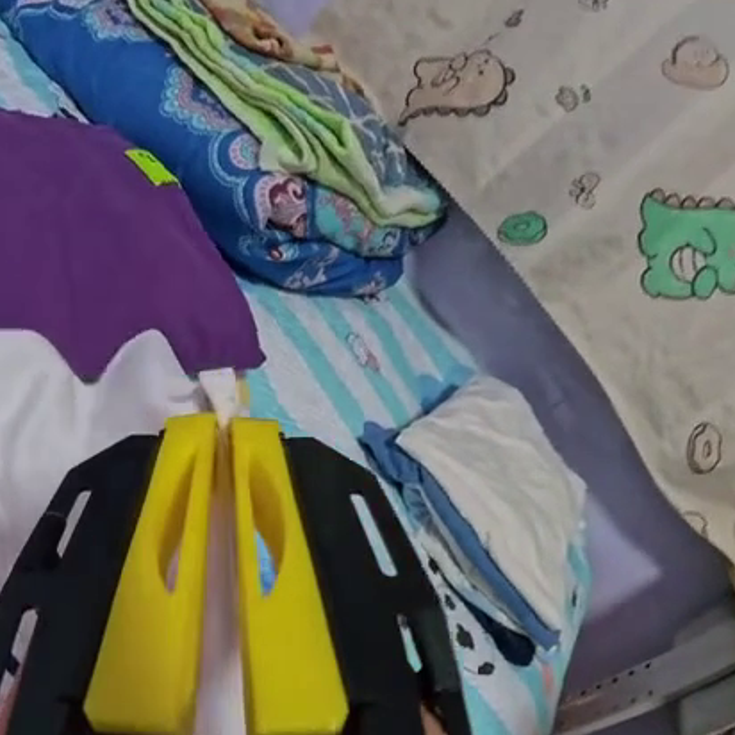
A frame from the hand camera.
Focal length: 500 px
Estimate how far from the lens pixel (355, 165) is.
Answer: It's about 0.77 meters away.
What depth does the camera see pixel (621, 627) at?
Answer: 1.20 meters, roughly.
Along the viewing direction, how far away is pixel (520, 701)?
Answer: I'd say 0.65 meters.
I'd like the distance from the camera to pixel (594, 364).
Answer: Somewhere near 1.06 meters.
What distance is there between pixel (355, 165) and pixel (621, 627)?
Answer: Looks like 1.30 meters.
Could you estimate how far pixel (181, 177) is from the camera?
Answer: 0.68 meters from the camera.
